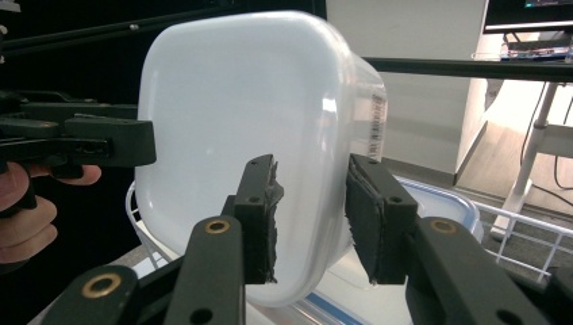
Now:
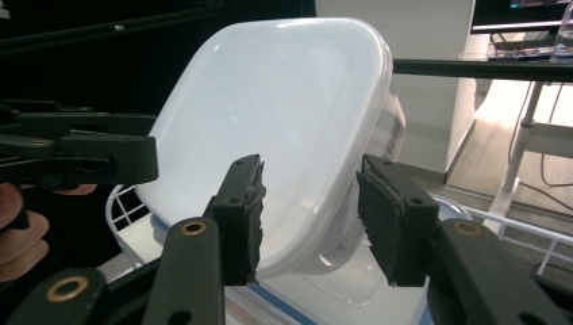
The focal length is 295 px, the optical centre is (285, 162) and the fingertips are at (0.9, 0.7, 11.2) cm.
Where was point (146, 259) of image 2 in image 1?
[166, 251]
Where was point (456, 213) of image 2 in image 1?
[465, 207]
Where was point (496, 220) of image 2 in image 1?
[504, 214]
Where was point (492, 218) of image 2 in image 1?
[501, 213]
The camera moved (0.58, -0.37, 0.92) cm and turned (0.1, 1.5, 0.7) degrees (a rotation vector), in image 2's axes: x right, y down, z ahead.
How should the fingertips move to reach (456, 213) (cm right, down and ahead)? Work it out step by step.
Same point in image 1: (465, 207)
Lens distortion: small
Without the rotation = (465, 207) rotated by (-0.1, -1.5, -0.7) degrees = (455, 205)
Parallax in y = 205 - 213 = -8 px, too small to triangulate
Depth by eye ≈ 18.0 cm
Right of the camera = (x - centre x) × depth / focal length = (456 - 285) × 18.0 / 295 = 10.4 cm
Down from the camera = (y - centre y) × depth / focal length = (213 - 162) × 18.0 / 295 = 3.1 cm
Offset = (right, down, depth) - fingertips = (10.4, 3.1, 18.0) - (0.9, 0.7, 11.2) = (9.5, 2.4, 6.8) cm
Between the fingers? no
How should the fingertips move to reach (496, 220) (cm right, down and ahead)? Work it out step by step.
Same point in image 1: (504, 214)
Lens distortion: small
Without the rotation = (504, 214) rotated by (-0.1, -1.5, -0.7) degrees = (493, 211)
Parallax in y = 211 - 220 = -9 px, too small to triangulate
Depth by eye ≈ 19.5 cm
Right of the camera ≈ 14.1 cm
Down from the camera ≈ 3.9 cm
Offset = (right, down, depth) - fingertips = (14.1, 3.9, 19.5) - (0.9, 0.7, 11.2) = (13.2, 3.2, 8.3) cm
Between the fingers? no
